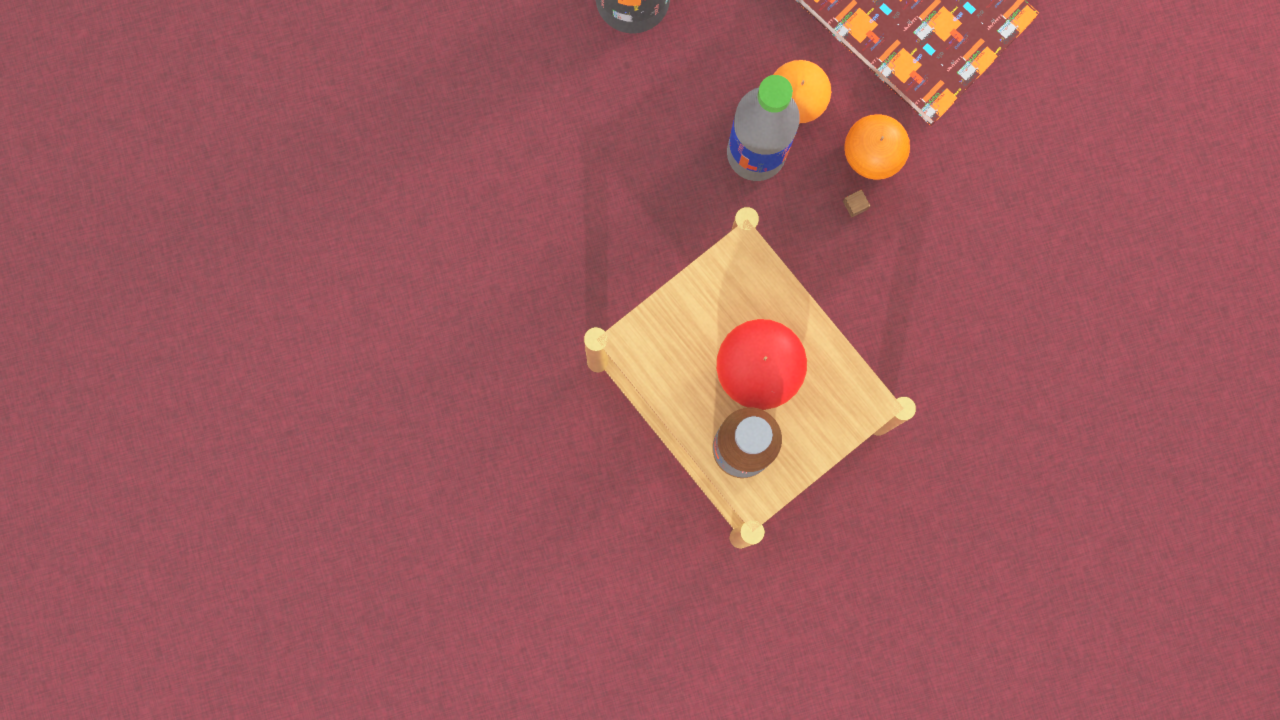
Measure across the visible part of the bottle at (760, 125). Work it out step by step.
Real size ~ 5.8 cm
Opposite edges: (735, 116), (793, 138)
Size in pixels = sqrt((793 - 735)**2 + (138 - 116)**2) = 62 px
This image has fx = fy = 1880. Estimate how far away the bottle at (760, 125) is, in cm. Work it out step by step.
Depth = focal length * real size / size in pixels = 1880 * 5.8 / 62 = 175.9 cm
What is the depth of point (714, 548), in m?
1.847
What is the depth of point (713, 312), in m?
1.706
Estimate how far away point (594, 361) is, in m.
1.781
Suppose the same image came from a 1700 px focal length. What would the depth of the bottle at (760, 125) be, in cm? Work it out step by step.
Depth = focal length * real size / size in pixels = 1700 * 5.8 / 62 = 159.0 cm
